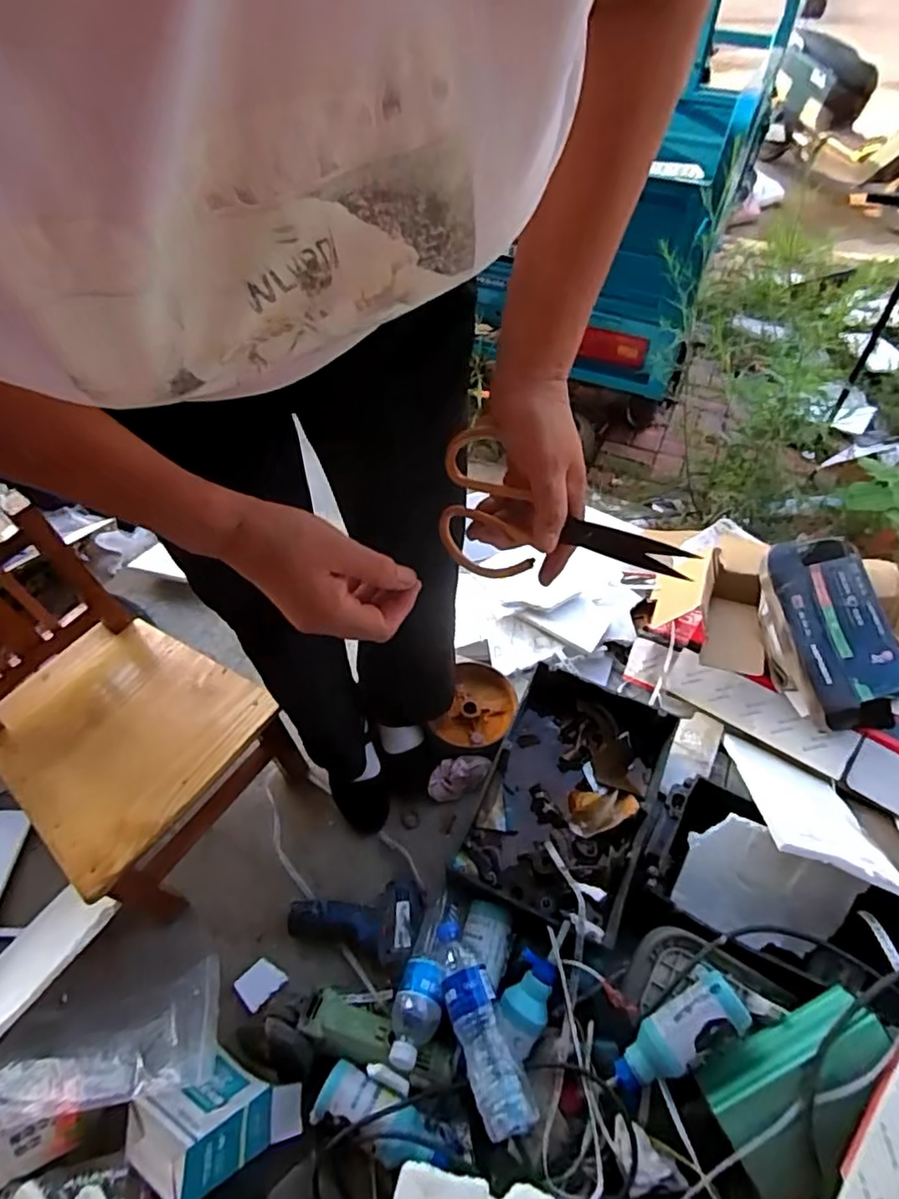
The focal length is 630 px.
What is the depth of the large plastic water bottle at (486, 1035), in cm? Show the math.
Edges: (449, 920), (525, 1135)
True span ≈ 28.4 cm
Span in the image = √((525 - 449)² + (1135 - 920)²) = 228 px
Distance = focal length · true span / span in the image = 630 · 28.4 / 228 = 78.5 cm
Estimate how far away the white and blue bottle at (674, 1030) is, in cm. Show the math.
Edges: (614, 1079), (738, 995)
True span ≈ 18.3 cm
Span in the image = √((738 - 614)² + (1079 - 995)²) = 150 px
Distance = focal length · true span / span in the image = 630 · 18.3 / 150 = 76.9 cm
